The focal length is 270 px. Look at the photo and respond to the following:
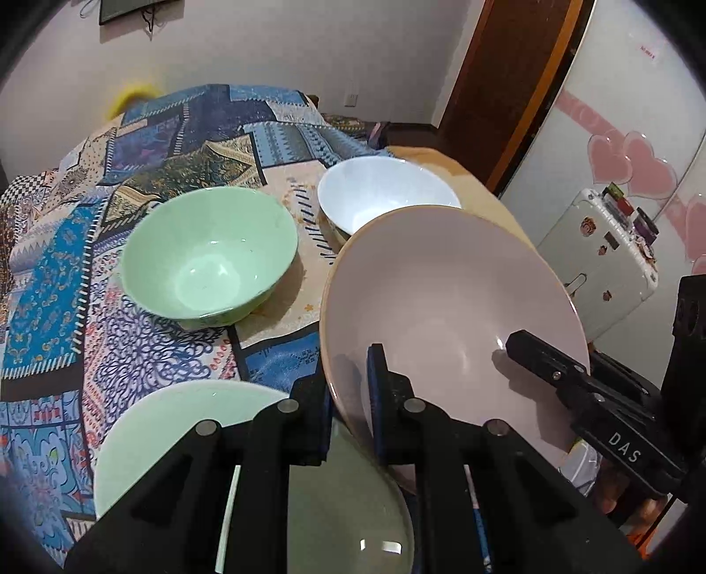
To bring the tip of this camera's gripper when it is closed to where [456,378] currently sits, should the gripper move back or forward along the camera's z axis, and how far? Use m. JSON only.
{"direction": "forward", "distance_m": 0.020}

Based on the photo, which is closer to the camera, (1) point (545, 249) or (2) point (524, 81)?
(1) point (545, 249)

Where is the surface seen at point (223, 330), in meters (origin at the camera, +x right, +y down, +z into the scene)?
(-0.094, 0.033, 0.178)

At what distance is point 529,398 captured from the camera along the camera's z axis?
0.131 m

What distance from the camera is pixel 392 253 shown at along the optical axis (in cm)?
14.5

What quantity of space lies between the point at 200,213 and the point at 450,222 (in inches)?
8.32

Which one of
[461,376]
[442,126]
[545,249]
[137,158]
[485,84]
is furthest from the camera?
[442,126]

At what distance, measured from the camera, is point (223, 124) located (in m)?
0.403

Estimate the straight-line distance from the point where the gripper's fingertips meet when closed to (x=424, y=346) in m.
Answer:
0.049

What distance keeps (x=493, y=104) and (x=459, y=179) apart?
1.765m

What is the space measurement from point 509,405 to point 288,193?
11.08 inches

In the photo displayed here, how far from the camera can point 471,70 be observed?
139.3cm

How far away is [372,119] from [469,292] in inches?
76.89

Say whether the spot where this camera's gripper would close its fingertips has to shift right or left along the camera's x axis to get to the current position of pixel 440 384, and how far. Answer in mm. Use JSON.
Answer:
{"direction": "right", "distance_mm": 51}

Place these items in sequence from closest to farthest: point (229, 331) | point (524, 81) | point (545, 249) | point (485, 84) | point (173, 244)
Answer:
1. point (229, 331)
2. point (173, 244)
3. point (545, 249)
4. point (524, 81)
5. point (485, 84)

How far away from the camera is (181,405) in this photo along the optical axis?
123mm

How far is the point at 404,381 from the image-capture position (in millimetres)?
90

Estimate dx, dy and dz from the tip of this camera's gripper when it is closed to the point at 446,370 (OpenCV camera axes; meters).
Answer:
(0.056, 0.017, 0.021)

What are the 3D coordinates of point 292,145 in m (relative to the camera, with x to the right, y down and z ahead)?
(-0.102, -0.233, 0.403)

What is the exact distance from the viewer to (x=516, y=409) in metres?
0.129

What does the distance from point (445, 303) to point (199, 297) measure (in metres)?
0.189

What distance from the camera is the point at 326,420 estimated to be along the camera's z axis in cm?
7.5

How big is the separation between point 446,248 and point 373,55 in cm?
177.3

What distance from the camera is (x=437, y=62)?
4.758 feet

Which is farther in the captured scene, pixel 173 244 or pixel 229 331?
pixel 173 244

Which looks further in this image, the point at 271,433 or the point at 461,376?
the point at 461,376

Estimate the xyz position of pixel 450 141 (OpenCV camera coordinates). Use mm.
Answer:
(785, -1168, 1883)
